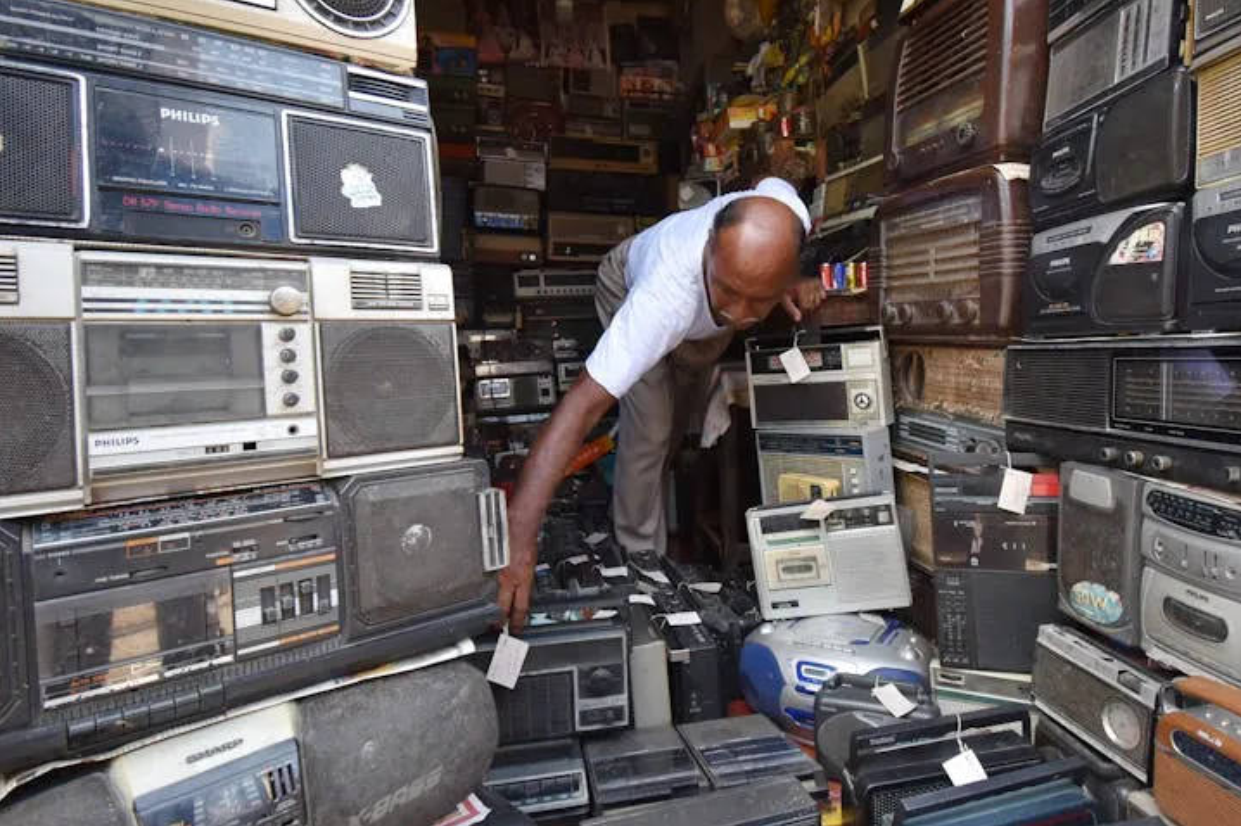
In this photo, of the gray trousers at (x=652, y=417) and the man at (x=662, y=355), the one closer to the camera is the man.
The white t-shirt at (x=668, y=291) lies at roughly 1.70 m from the camera.
